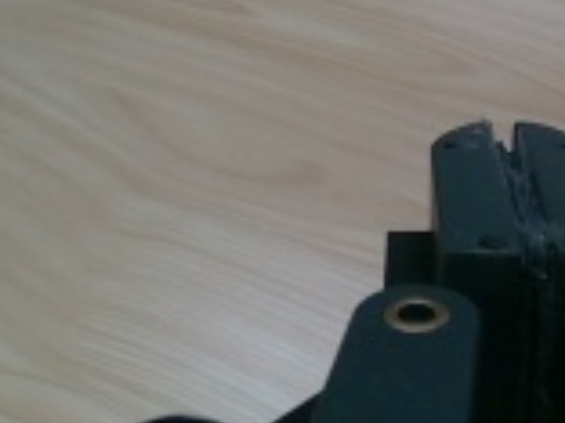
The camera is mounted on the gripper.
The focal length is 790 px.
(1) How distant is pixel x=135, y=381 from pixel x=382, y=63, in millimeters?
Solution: roughly 135 millimeters
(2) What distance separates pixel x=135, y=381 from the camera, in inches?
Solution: About 9.3 inches from the camera.
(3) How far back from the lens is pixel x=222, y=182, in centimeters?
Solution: 27.2 centimeters.
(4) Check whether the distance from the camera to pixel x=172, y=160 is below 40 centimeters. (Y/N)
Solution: Y
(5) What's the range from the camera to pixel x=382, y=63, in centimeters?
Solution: That's 28.4 centimeters.
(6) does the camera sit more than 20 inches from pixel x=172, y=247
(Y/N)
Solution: N
